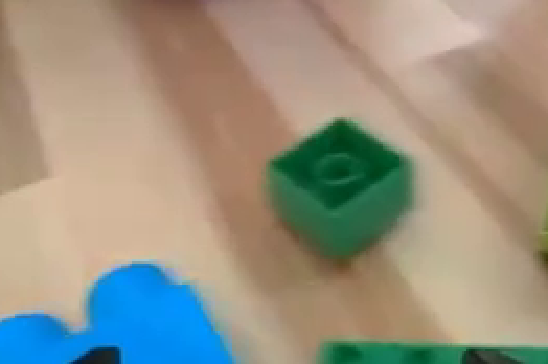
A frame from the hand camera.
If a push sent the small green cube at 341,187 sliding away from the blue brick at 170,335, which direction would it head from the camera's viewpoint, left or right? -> right
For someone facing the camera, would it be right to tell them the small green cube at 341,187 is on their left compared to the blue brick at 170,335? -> yes
